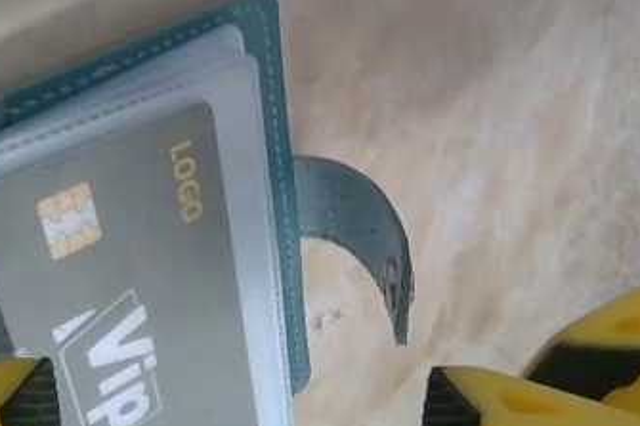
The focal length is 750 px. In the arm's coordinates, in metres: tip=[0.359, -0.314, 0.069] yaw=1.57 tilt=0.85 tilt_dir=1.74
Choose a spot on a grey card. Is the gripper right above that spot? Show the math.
Grey card: pixel (106, 241)
Going straight down, the gripper lands at: (63, 290)
Gap right in the image ≈ 0.008 m
Gap up in the image ≈ 0.006 m
Image right, in the arm's axes = (cos(yaw), sin(yaw)) = (cos(1.57), sin(1.57)) = (0.001, 1.000)
Image up, in the arm's axes = (-sin(yaw), cos(yaw)) = (-1.000, 0.001)
Move = gap right × image right + gap up × image up = 0.008 × (0.001, 1.000) + 0.006 × (-1.000, 0.001) = (-0.006, 0.008) m
Goal = tip + move = (0.359, -0.314) + (-0.006, 0.008) = (0.353, -0.306) m
Distance to move = √((-0.006)² + 0.008²) = 0.010 m
Lined up (within 0.02 m)? 0.010 < 0.02, so yes
